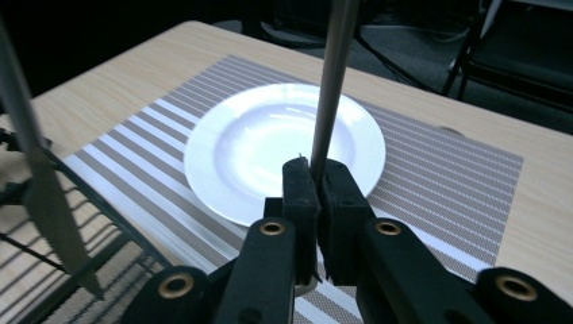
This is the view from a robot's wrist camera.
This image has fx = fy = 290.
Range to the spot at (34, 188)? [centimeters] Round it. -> approximately 17cm
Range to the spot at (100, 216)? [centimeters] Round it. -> approximately 31cm
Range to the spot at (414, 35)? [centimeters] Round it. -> approximately 179cm
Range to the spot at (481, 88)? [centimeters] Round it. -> approximately 141cm
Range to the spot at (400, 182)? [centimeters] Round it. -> approximately 31cm
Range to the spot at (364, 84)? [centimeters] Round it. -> approximately 44cm
